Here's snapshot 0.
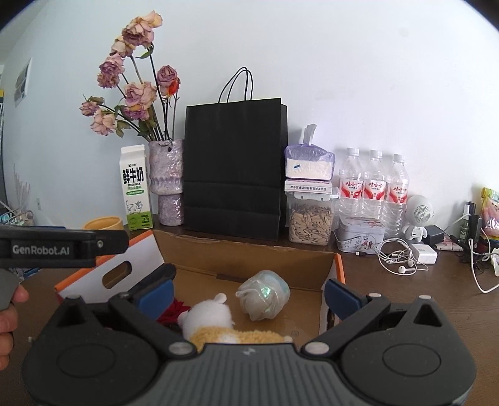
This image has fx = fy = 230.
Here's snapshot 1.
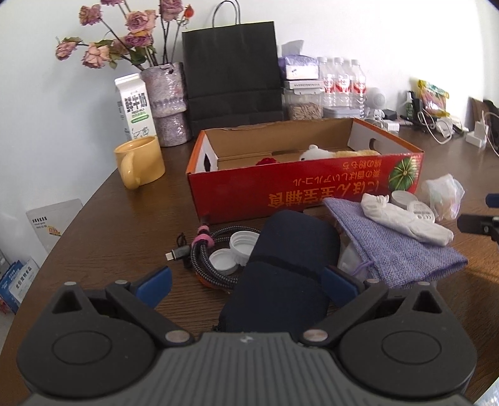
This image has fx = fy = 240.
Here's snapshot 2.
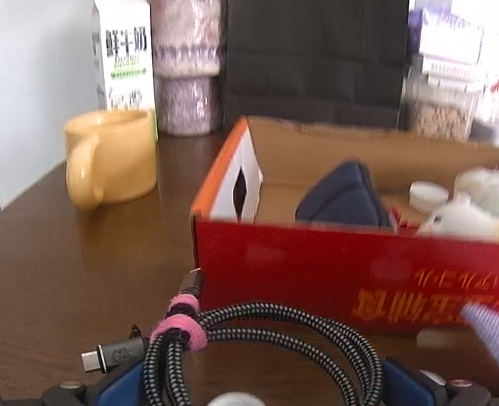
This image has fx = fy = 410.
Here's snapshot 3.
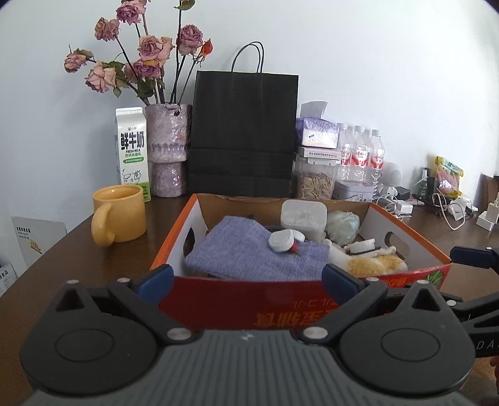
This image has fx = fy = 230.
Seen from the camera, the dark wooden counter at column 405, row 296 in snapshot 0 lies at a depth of 0.32 meters.
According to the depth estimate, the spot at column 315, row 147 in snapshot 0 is 0.45 meters from the camera.
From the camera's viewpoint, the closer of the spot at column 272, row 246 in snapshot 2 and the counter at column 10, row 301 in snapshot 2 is the spot at column 272, row 246 in snapshot 2.
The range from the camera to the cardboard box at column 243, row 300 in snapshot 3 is 0.18 meters.
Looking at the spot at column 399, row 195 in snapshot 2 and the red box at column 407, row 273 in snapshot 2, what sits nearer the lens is the red box at column 407, row 273 in snapshot 2.
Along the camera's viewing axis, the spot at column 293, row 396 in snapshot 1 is 0.04 meters out.
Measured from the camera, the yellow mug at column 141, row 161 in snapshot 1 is 0.40 meters away.
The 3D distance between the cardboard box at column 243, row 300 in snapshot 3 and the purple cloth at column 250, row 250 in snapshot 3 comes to 0.07 meters.
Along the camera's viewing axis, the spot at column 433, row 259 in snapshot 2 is 0.20 meters out.
